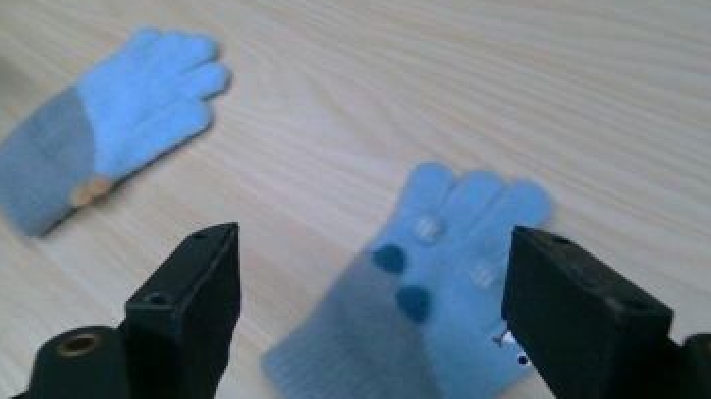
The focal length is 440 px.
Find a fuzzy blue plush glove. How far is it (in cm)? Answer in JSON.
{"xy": [131, 110], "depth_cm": 22.8}
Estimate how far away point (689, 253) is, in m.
0.172
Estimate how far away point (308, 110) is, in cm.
22.7
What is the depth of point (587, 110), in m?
0.205
